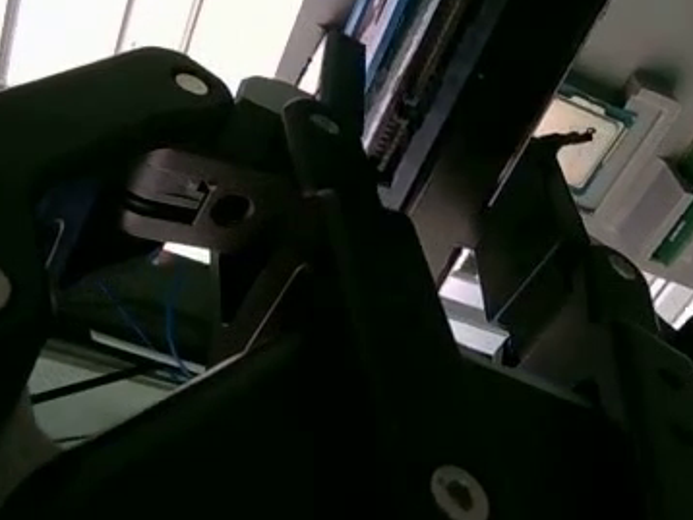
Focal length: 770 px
Question: Depth check: is the disk at 502,10 in front of the point at 10,312 from the camera's point of view?
Answer: no

Question: Need depth of the point at 682,430 from the camera. A rough figure will do. Reply in plain English.
Answer: In this image, the depth of the point at 682,430 is roughly 9 centimeters.

Question: Estimate the camera's range to the point at 155,147. A rough figure will do. Reply in plain English.
Answer: The distance between the lens and the point at 155,147 is 10 centimeters.

Question: What depth would a depth sensor at the camera report for the point at 215,242? A rough figure will do. Reply in plain English.
Answer: The distance from the camera to the point at 215,242 comes out to 11 centimeters.

Question: closest to cam between the point at 297,231 and the point at 688,219? Reply in plain English.
Answer: Of the point at 297,231 and the point at 688,219, nearest the camera position is the point at 297,231.

